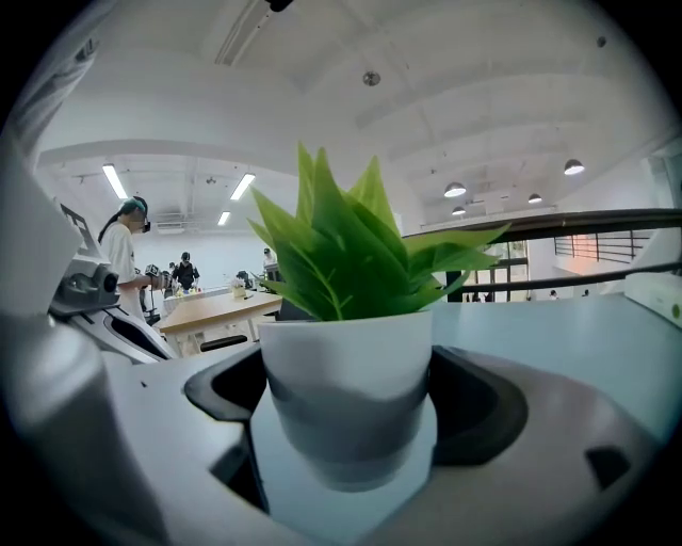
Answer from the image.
Input: Say which is nearer to the lens: point (271, 144) or point (447, 188).
Output: point (271, 144)
Input: Which is the more distant of point (340, 165) and point (424, 181)?
Output: point (424, 181)
Input: Let me check the distance from point (417, 163) to point (440, 146).
Output: about 0.85m
Input: For the log: distance between point (395, 204) and point (271, 144)?
Output: about 3.71m
Input: Need depth of point (440, 146) from the camera.
Output: about 3.10m
